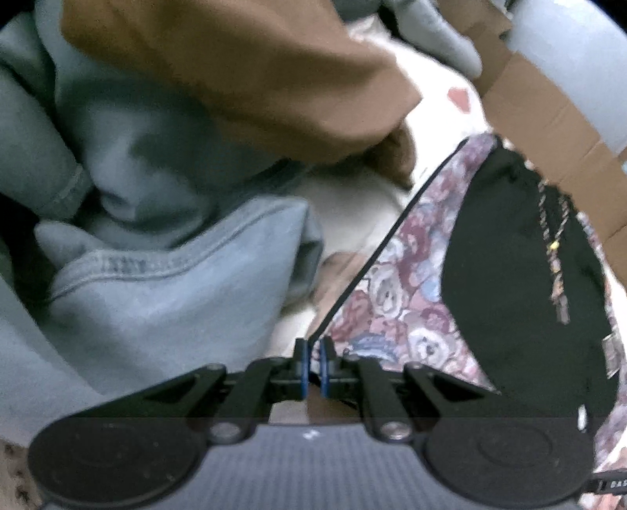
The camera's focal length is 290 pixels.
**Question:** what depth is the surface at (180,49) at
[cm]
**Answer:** About 8 cm.

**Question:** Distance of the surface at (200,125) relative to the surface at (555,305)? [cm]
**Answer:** Just about 42 cm.

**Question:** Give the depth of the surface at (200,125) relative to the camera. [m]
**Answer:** Approximately 0.14 m.

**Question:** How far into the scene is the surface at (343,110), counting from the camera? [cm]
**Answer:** Looks like 14 cm.

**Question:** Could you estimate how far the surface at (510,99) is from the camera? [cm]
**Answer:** Its depth is about 51 cm.

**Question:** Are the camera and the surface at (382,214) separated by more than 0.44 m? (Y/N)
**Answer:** N

